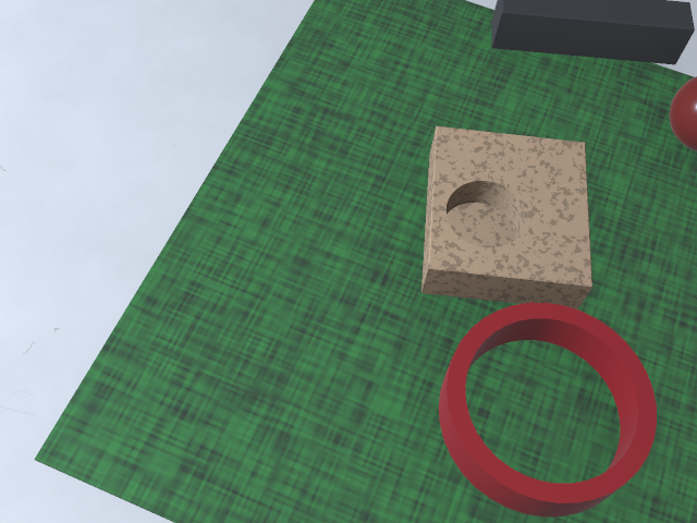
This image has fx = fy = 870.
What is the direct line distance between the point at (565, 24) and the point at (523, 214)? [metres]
roughly 0.132 m
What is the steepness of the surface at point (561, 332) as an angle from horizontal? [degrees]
roughly 90 deg
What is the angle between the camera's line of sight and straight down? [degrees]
roughly 30 deg
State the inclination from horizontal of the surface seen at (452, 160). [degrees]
roughly 0 deg
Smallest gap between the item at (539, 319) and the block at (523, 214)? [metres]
roughly 0.011 m
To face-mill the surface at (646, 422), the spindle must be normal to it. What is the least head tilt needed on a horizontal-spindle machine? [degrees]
roughly 90 deg
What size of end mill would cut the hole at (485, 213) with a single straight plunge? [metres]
roughly 0.039 m
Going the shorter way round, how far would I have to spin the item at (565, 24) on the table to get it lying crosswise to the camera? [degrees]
roughly 4 deg
